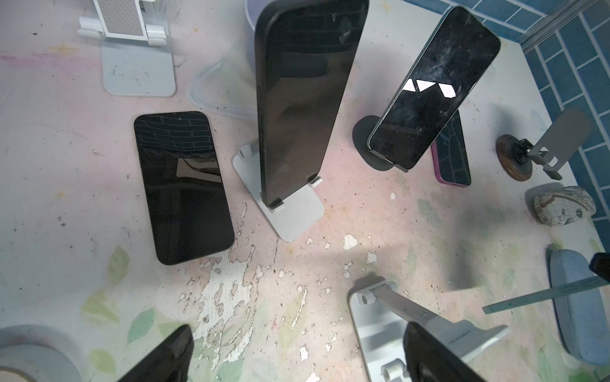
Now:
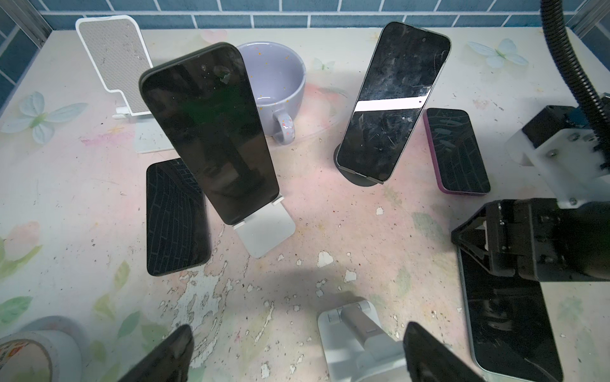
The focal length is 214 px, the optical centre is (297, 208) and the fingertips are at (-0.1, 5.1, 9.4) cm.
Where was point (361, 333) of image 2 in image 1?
[415, 316]
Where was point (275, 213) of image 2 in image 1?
[304, 194]
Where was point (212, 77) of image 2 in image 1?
[335, 31]
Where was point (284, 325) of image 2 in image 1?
[318, 308]
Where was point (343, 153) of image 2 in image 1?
[378, 137]
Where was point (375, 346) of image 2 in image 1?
[441, 329]
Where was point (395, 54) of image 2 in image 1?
[452, 44]
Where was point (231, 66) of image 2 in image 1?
[355, 22]
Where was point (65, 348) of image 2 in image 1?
[51, 364]
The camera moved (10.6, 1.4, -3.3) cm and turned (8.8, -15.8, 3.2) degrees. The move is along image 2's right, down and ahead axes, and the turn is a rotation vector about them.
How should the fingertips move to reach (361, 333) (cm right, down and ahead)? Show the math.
In image 1: (415, 316)
Lens distortion: small
Without the rotation = (415, 316) rotated by (-8.8, 15.8, -3.2) degrees = (540, 385)
Shift in x = 540 − 361 = 179 px
Pixels from centre = 540 − 297 = 243 px
Depth = (focal length × move right − pixels from centre × move ahead) ÷ shift = (214 × 10.6 − 243 × (-3.3)) ÷ 179 = (2268.4 − (-801.9)) ÷ 179 = 3070.3 ÷ 179 = 17.2 cm
Right of the camera ≈ 5.2 cm
Down from the camera ≈ 9.3 cm
From the fingertips = (right, down, depth) − fingertips = (5.2, 9.3, 17.2) − (-0.1, 5.1, 9.4) = (5.3, 4.2, 7.8) cm
Would closing now pinch that exact spot? no
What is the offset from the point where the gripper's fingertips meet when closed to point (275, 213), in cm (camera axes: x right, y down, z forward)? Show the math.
In image 1: (304, 194)
Lens distortion: small
Without the rotation = (304, 194) rotated by (-8.8, 15.8, -3.2) degrees = (365, 225)
Shift in x = 365 − 275 = 90 px
Pixels from centre = 365 − 297 = 68 px
Depth = (focal length × move right − pixels from centre × move ahead) ÷ shift = (214 × 10.6 − 68 × (-3.3)) ÷ 90 = (2268.4 − (-224.4)) ÷ 90 = 2492.8 ÷ 90 = 27.7 cm
Right of the camera = (x − centre x) × depth ÷ focal length = (275 − 297) × 27.7 ÷ 214 = -2.8 cm
Down from the camera = (y − centre y) × depth ÷ focal length = (213 − 208) × 27.7 ÷ 214 = 0.6 cm
From the fingertips = (right, down, depth) − fingertips = (-2.8, 0.6, 27.7) − (-0.1, 5.1, 9.4) = (-2.7, -4.5, 18.3) cm
Would closing now pinch that exact spot? no
